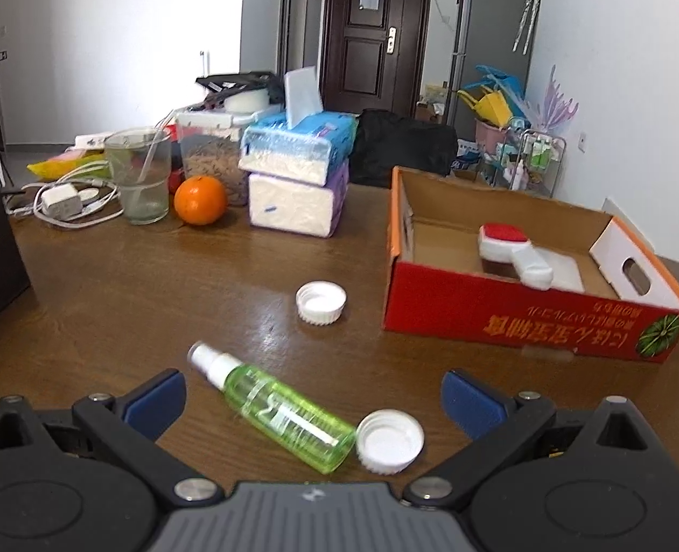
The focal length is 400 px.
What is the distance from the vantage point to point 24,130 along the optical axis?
9.457 feet

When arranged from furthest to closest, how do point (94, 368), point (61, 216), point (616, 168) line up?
point (616, 168)
point (61, 216)
point (94, 368)

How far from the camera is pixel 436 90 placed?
13.161 feet

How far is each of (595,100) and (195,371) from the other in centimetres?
192.9

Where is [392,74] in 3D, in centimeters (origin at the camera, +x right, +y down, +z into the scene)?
(63.4, -229.1, 417.2)

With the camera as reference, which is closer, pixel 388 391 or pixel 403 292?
pixel 388 391

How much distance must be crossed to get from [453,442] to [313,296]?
17.0 centimetres

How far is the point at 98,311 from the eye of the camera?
1.043 feet

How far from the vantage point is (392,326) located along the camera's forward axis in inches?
13.31

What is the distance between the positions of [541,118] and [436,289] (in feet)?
7.85

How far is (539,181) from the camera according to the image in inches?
73.44

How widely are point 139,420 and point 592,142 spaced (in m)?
1.93

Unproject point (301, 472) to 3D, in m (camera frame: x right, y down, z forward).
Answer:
(-0.022, 0.119, 0.224)

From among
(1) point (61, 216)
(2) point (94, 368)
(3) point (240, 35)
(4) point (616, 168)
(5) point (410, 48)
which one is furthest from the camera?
(5) point (410, 48)

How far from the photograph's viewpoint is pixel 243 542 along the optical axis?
4.6 centimetres

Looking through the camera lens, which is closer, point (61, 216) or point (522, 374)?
point (522, 374)

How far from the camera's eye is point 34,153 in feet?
9.46

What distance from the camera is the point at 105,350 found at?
0.922 ft

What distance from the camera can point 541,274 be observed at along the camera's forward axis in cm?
27.8

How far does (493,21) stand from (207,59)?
2.03m

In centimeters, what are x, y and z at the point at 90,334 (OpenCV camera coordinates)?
(-21.1, 5.1, 29.2)

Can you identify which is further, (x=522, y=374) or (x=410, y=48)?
(x=410, y=48)

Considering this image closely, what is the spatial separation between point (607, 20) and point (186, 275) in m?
1.97
